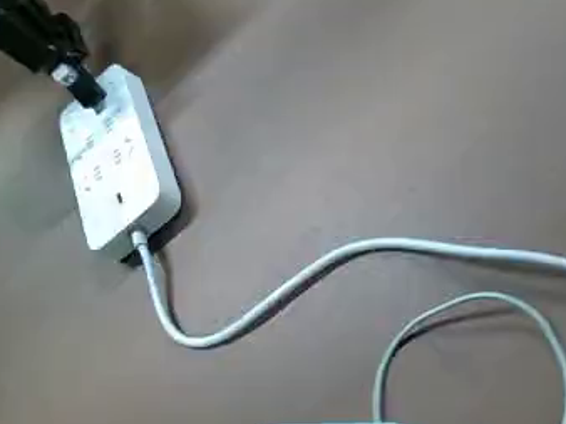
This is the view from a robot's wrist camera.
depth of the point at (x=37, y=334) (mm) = 624
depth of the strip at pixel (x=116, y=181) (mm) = 589
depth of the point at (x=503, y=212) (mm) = 398
